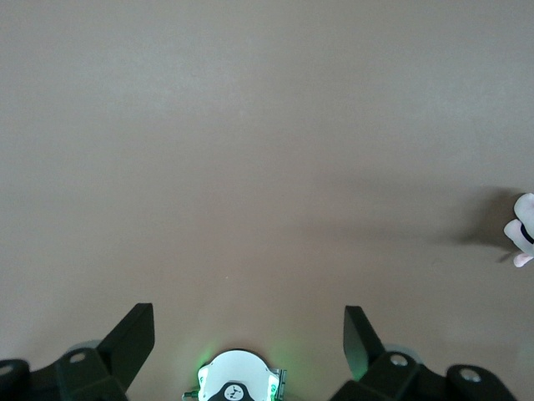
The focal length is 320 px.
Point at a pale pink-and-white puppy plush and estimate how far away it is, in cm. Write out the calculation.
Pixel: (520, 229)
Edges: (518, 198), (518, 266)
Size in pixels = 266 - 198 = 68 px
True size ≈ 13.3 cm
Depth = focal length * true size / size in pixels = 320 * 13.3 / 68 = 62.6 cm
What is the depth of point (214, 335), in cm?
70.2
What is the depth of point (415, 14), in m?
0.55
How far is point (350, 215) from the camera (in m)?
0.63
